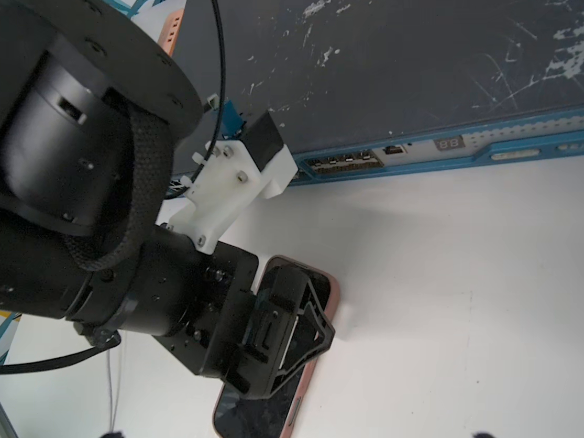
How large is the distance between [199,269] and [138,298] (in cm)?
3.7

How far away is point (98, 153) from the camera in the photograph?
111 mm

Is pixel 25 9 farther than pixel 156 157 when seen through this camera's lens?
No

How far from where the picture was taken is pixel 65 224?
4.73 inches

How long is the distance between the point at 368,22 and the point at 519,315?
21.7cm

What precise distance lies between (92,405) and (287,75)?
41.8 centimetres

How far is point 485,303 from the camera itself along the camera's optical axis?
0.21m

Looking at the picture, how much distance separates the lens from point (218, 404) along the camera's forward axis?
0.965 ft

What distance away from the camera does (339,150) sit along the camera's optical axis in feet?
0.85

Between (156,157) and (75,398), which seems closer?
(156,157)

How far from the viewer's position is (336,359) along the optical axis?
9.89 inches

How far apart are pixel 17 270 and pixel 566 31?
0.902 feet

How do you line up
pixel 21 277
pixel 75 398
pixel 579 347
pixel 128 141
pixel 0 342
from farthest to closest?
1. pixel 0 342
2. pixel 75 398
3. pixel 579 347
4. pixel 21 277
5. pixel 128 141

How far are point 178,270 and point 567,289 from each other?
0.21 meters

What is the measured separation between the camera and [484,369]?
0.644ft

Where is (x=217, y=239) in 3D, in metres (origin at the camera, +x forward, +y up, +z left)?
(0.208, -0.012, 0.044)

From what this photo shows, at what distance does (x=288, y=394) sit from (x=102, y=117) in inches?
8.54

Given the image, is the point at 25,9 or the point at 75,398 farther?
the point at 75,398

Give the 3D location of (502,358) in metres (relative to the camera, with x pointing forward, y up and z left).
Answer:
(0.194, -0.074, -0.119)

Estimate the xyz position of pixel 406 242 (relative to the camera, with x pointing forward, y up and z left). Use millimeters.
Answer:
(249, -16, -81)

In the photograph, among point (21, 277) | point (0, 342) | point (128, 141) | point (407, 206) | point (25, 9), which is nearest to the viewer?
point (25, 9)

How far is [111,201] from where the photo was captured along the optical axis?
123 millimetres

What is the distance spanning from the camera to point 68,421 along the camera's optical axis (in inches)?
17.19
